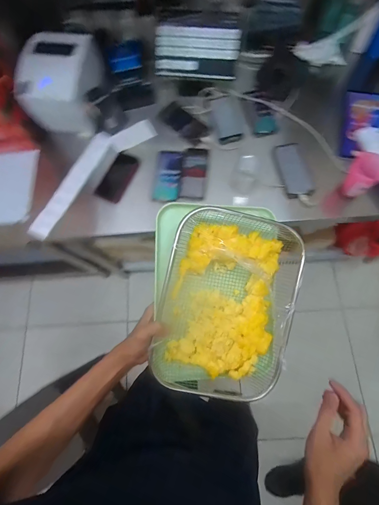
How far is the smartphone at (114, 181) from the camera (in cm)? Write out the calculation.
Edges: (131, 155), (104, 200)
True size parallel to the image plane ≈ 16.0 cm
Size in pixels = √((131 - 104)² + (200 - 155)²) = 52 px
Focal length ≈ 250 px
Distance from the camera = focal length · true size / size in pixels = 250 · 16.0 / 52 = 76.9 cm
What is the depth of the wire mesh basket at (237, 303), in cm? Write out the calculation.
Edges: (229, 208), (229, 400)
True size parallel to the image plane ≈ 32.2 cm
Size in pixels = 400 - 208 = 192 px
Distance from the camera = focal length · true size / size in pixels = 250 · 32.2 / 192 = 41.9 cm
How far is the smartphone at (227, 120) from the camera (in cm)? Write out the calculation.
Edges: (226, 96), (226, 144)
True size parallel to the image plane ≈ 15.3 cm
Size in pixels = 144 - 96 = 48 px
Distance from the camera = focal length · true size / size in pixels = 250 · 15.3 / 48 = 79.7 cm
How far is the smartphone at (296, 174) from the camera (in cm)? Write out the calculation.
Edges: (283, 144), (302, 195)
True size parallel to the image plane ≈ 15.8 cm
Size in pixels = √((302 - 283)² + (195 - 144)²) = 54 px
Distance from the camera = focal length · true size / size in pixels = 250 · 15.8 / 54 = 73.1 cm
